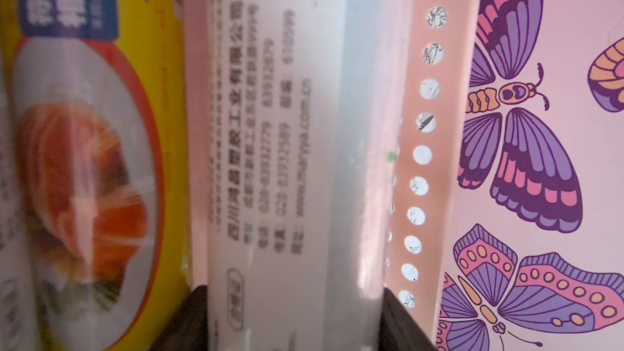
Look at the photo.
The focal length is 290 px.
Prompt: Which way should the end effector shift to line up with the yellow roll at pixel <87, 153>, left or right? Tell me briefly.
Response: The answer is left.

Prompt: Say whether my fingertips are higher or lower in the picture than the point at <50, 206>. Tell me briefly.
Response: In the picture, the fingertips appear lower than the point at <50, 206>.

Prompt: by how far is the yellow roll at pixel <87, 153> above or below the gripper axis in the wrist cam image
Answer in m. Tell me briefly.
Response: Go 0.056 meters up.

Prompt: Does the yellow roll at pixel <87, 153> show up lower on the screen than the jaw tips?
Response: No.

